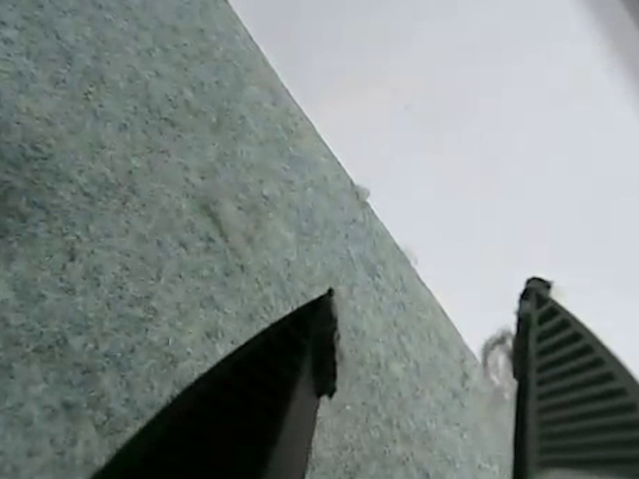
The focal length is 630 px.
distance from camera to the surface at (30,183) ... 24.4 cm.
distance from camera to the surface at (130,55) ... 33.3 cm.
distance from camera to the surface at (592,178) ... 42.0 cm.
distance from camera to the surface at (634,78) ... 39.0 cm.
